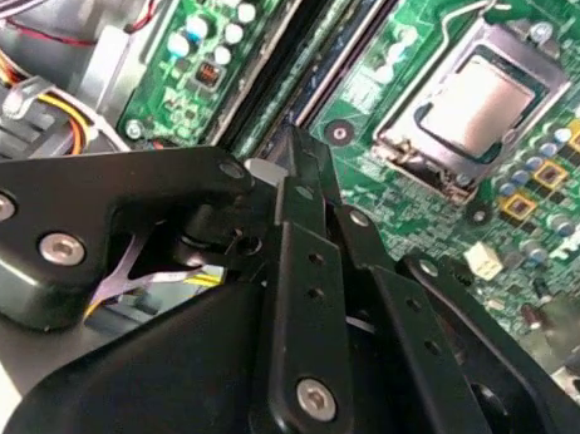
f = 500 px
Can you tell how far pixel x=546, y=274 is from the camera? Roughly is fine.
10 in
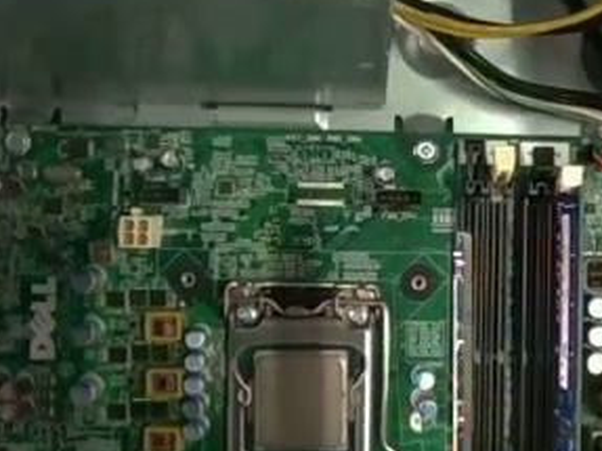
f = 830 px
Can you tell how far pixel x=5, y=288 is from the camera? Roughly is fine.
11 in
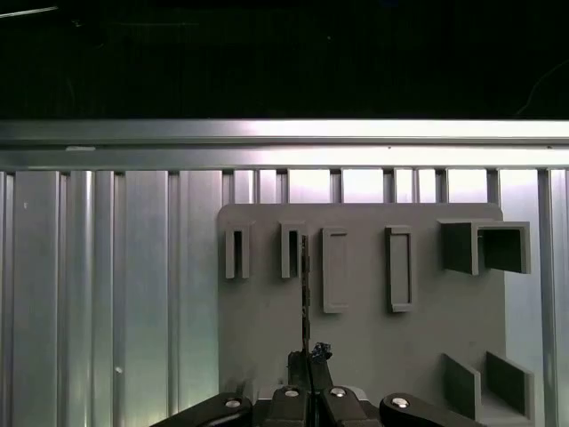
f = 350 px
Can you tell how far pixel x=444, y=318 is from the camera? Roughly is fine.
10 in
